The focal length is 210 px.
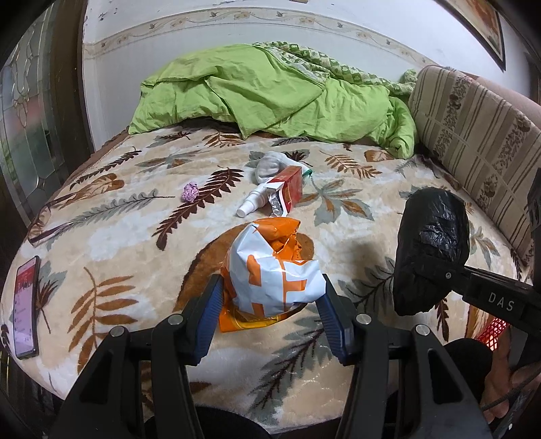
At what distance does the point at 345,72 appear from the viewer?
0.66m

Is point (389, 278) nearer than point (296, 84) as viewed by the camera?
Yes

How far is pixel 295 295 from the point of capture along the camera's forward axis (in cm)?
8.5

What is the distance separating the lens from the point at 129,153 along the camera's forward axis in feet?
1.57

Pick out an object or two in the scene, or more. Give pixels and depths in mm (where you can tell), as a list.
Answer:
- white sock (271, 165): 350 mm
- white bottle (255, 203): 300 mm
- phone (25, 311)
- red carton (287, 191): 305 mm
- green duvet (271, 98): 534 mm
- striped headboard cushion (473, 135)

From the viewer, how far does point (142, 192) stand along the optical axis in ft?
1.06

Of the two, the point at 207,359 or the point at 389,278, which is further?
the point at 389,278

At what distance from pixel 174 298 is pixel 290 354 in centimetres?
12.1

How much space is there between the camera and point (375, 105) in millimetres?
593

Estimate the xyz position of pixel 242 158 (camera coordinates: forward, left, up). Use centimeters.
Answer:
(44.9, 6.1, 14.9)

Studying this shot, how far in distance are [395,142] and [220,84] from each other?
0.62 m

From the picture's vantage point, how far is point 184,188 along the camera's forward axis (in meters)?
0.31

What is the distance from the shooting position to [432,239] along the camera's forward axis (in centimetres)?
14.0

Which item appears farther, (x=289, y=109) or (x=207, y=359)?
(x=289, y=109)

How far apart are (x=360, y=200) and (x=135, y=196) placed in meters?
0.41

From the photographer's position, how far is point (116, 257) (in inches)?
8.18

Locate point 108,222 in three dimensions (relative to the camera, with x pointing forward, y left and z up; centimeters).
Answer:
(25.6, 25.5, 0.4)

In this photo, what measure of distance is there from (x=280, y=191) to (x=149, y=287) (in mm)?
209
